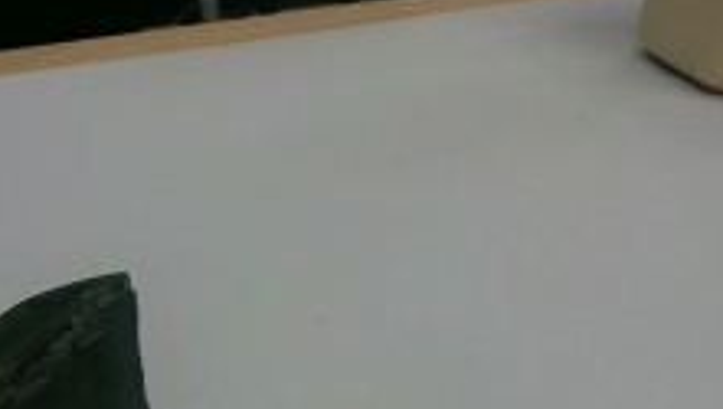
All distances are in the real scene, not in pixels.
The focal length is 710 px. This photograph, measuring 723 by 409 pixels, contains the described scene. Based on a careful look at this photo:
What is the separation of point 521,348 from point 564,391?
0.020 meters

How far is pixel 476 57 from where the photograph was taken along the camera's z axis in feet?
1.340

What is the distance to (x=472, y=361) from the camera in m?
0.210

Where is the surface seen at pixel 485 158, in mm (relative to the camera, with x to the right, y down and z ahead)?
(55, -20, 312)

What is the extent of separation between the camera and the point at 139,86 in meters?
0.386

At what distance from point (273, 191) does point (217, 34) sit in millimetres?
238

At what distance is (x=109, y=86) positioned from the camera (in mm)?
387

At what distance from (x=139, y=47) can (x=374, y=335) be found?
12.99 inches

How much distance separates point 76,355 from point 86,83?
1.136 ft

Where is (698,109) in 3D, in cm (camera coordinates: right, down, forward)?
(16.8, -4.7, 34.6)

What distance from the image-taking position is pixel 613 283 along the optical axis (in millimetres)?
237

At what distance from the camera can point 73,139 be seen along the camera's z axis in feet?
1.114

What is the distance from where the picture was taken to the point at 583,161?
307 millimetres

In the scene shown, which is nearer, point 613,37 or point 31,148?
point 31,148

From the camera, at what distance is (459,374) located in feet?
0.674

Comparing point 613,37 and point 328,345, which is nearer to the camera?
point 328,345

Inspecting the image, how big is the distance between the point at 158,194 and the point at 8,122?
0.109 metres

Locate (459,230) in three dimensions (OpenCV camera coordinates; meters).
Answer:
(0.038, 0.010, 0.267)

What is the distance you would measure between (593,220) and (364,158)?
10.3cm

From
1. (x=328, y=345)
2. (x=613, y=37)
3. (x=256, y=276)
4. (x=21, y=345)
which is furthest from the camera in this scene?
(x=613, y=37)

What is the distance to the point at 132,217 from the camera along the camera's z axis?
283 mm

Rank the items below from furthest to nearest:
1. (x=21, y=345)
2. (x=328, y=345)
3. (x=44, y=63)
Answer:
(x=44, y=63), (x=328, y=345), (x=21, y=345)
